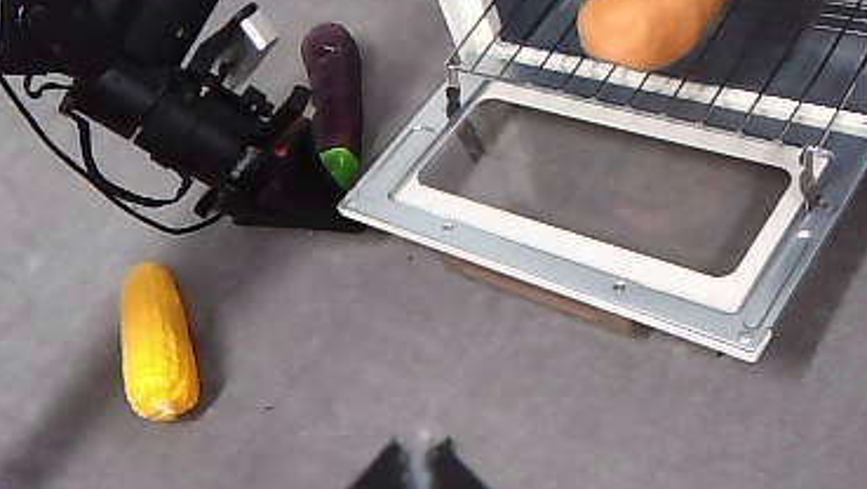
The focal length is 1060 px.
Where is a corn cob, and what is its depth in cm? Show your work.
Position in the image: (153, 339)
Edge pixels: (121, 347), (191, 337)
Span in pixels = √((191 − 121)² + (347 − 337)²) = 71 px
True span ≈ 4.4 cm
Distance from the camera = focal length × true span ÷ span in pixels = 1060 × 4.4 ÷ 71 = 65.7 cm
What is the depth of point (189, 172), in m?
0.705
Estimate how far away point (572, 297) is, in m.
0.605
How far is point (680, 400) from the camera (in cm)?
58.9
